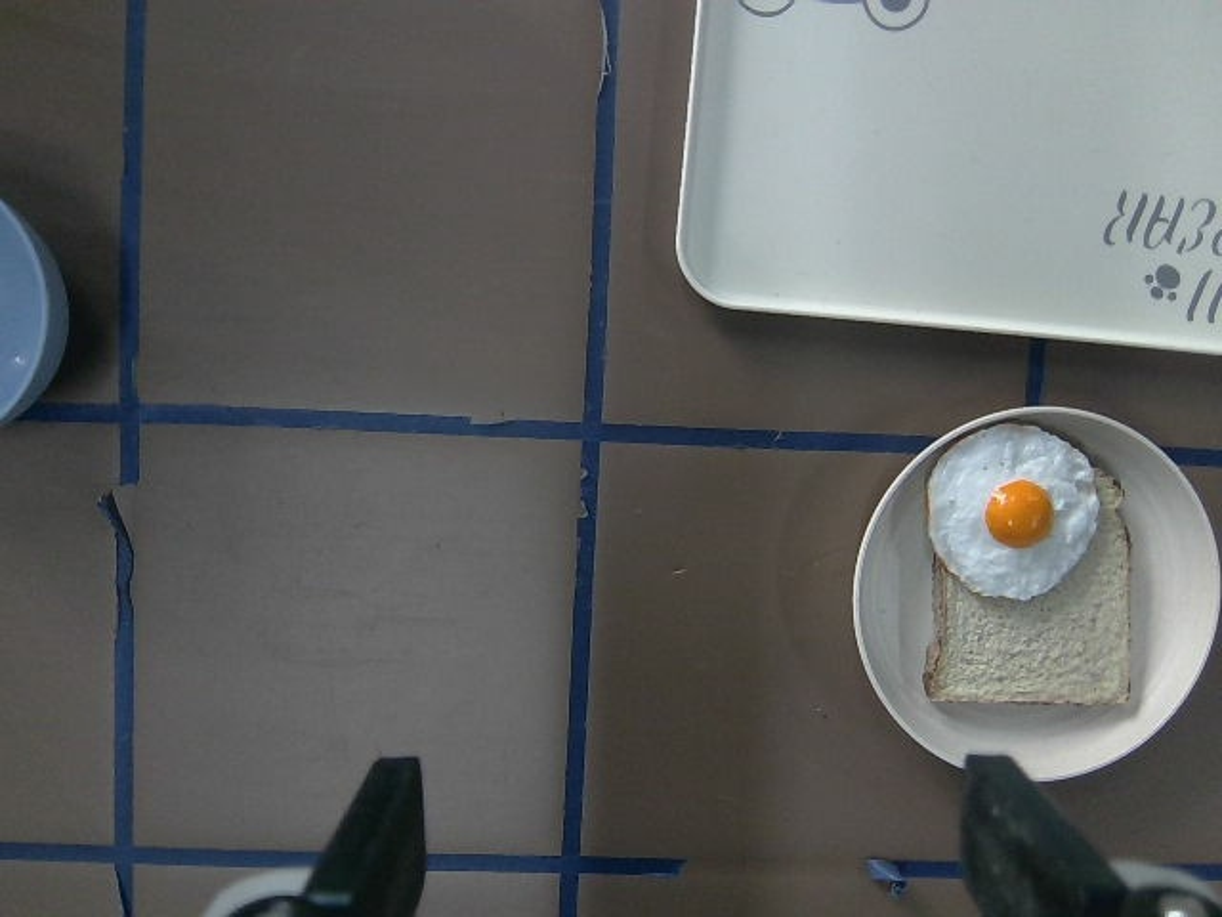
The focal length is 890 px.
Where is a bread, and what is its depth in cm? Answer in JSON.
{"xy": [1054, 648], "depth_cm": 47.1}
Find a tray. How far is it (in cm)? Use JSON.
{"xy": [982, 163], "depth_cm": 47.2}
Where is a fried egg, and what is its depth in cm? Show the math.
Position in the image: (1012, 488)
Opposite edges: (1012, 425), (1012, 597)
Size in the image = 597 - 425 = 172 px
Actual size ≈ 8.9 cm
Distance from the camera = focal length × actual size / size in the image = 890 × 8.9 / 172 = 46.1 cm
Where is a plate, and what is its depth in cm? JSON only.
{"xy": [1058, 744], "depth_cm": 47.9}
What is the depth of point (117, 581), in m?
0.464
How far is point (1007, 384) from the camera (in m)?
0.481
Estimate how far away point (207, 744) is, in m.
0.472
